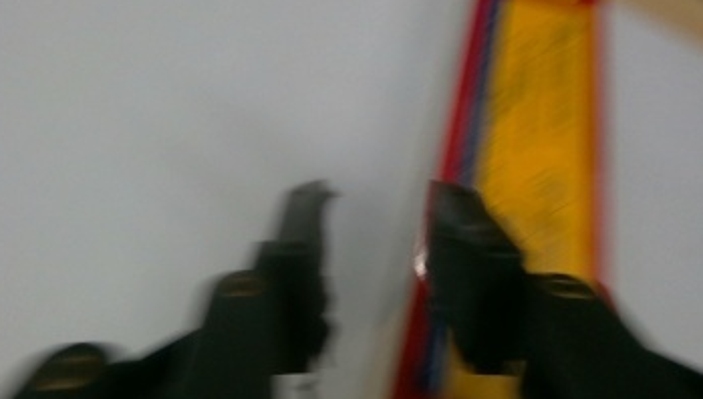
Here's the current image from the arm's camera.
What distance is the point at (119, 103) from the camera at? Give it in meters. The z-distance from the camera to the point at (119, 103) is 0.190 m.
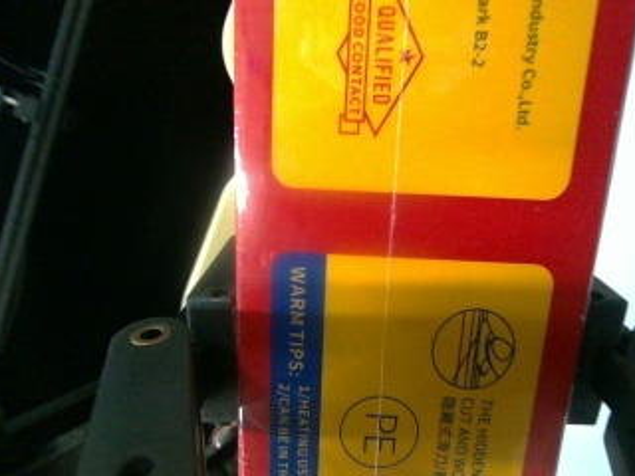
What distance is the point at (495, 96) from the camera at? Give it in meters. The z-distance from the camera to the point at (495, 96) is 0.060 m.
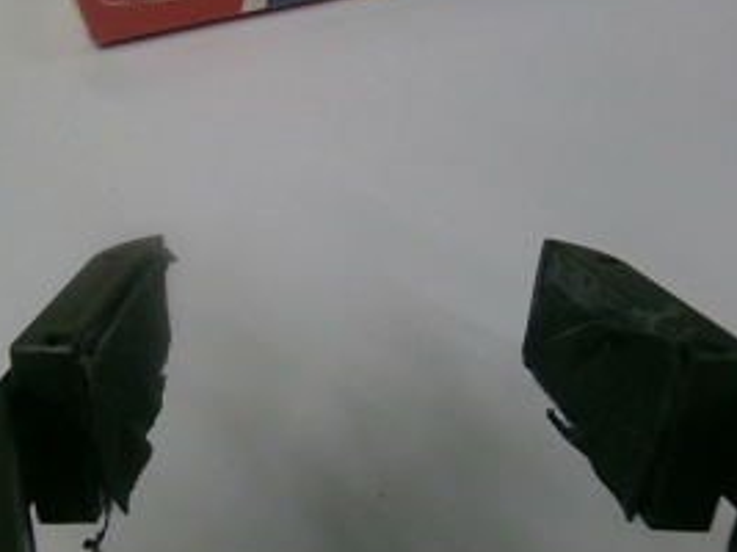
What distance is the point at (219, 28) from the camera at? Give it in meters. The z-distance from the camera to the point at (219, 28) is 0.252 m.
